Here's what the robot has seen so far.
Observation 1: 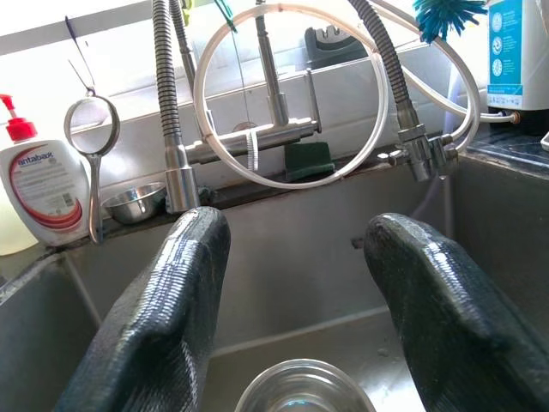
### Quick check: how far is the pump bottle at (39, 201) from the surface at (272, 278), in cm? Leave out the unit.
31.6

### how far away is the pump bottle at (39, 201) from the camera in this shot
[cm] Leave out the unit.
42.6

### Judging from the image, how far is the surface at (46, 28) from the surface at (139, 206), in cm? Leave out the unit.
25.5

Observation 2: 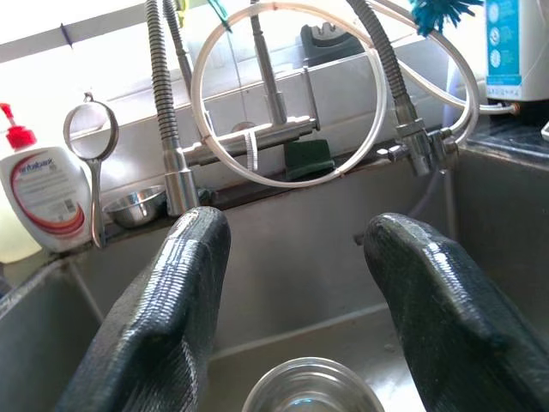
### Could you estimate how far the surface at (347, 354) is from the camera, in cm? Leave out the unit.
46.6

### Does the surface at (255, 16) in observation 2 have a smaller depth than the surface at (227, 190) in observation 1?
Yes

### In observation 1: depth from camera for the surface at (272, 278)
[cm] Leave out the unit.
48.7

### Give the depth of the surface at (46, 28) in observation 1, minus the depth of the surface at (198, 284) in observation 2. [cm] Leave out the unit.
37.2

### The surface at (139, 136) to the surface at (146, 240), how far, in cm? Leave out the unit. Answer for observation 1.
14.2

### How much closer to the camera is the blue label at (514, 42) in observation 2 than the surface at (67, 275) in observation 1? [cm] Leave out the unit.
6.6

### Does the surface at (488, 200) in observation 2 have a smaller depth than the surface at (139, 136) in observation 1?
Yes

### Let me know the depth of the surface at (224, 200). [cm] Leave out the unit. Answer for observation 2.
45.2

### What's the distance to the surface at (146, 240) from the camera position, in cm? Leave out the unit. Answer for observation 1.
45.0

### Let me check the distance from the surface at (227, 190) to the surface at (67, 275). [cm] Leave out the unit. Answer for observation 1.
23.5

